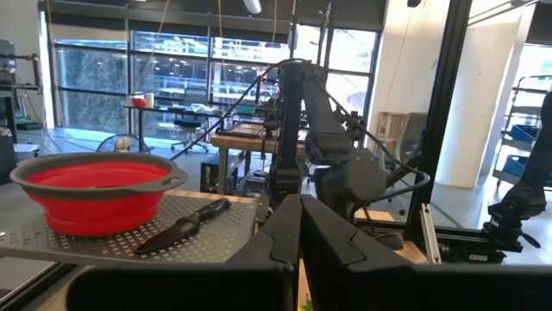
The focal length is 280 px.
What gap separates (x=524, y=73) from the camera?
364.9 cm

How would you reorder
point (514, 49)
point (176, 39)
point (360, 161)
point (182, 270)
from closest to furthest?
1. point (182, 270)
2. point (360, 161)
3. point (514, 49)
4. point (176, 39)

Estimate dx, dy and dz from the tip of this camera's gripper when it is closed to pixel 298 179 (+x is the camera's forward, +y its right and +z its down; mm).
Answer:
(592, 43, 34)

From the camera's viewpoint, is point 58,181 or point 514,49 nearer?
point 58,181

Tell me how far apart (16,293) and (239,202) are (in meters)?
0.354

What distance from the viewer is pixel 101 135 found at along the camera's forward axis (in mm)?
4363

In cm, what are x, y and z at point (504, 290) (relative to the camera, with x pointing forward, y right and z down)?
(3.5, 2.9, 1.7)

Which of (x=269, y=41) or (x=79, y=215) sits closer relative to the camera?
(x=79, y=215)

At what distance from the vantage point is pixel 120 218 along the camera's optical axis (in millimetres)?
355

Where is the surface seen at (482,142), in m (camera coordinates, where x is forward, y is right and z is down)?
(3.635, 2.693, -0.210)

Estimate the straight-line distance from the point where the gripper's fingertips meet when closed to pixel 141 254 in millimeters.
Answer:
297

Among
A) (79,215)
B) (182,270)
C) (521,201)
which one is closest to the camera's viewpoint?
(182,270)

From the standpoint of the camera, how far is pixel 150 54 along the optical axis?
4332 millimetres

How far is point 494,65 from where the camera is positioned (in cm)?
349.4

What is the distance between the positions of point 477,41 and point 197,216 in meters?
4.373

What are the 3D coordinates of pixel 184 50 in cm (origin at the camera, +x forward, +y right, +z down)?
(430.0, -144.9, -166.1)

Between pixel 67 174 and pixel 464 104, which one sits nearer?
pixel 67 174

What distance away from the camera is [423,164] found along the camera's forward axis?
2.251ft

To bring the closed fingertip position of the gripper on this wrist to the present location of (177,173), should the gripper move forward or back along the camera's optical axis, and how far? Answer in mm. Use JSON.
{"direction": "forward", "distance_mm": 295}

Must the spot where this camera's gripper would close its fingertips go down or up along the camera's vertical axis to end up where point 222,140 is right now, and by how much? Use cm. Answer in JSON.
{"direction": "up", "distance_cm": 14.0}

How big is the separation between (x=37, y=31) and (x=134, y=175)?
5.121m

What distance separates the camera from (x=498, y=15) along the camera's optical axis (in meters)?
3.342

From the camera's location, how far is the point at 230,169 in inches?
93.18

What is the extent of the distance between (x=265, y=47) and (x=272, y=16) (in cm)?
45.2

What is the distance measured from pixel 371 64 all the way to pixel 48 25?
16.406 ft

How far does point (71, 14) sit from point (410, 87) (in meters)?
5.234

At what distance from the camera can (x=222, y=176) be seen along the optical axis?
2020mm
